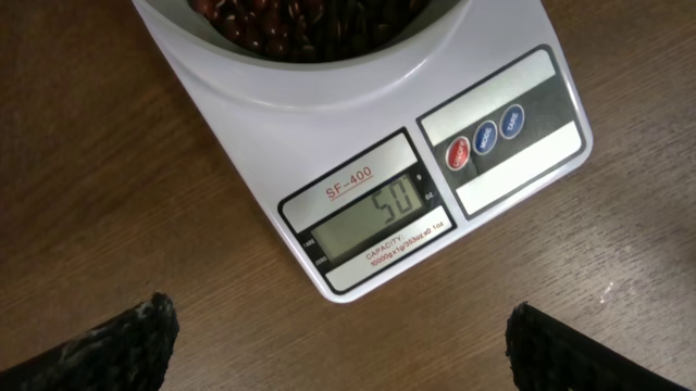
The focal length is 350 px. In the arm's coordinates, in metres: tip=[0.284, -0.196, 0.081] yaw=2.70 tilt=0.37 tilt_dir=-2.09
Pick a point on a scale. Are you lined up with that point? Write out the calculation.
Scale: at (389, 144)
Where the gripper would land: (341, 254)
Gap right in the picture ≈ 0.021 m
Gap up in the picture ≈ 0.052 m
Picture right, in the arm's axes = (cos(yaw), sin(yaw)) = (cos(2.70), sin(2.70)) = (-0.904, 0.427)
Picture up, in the arm's axes = (-sin(yaw), cos(yaw)) = (-0.427, -0.904)
Move = gap right · picture right + gap up · picture up = 0.021 · (-0.904, 0.427) + 0.052 · (-0.427, -0.904) = (-0.041, -0.038) m
New position = tip + move = (0.284, -0.196) + (-0.041, -0.038) = (0.243, -0.234) m
Length of the move = √((-0.041)² + (-0.038)²) = 0.056 m
Lined up (within 0.02 m)? 0.056 ≥ 0.02, so no
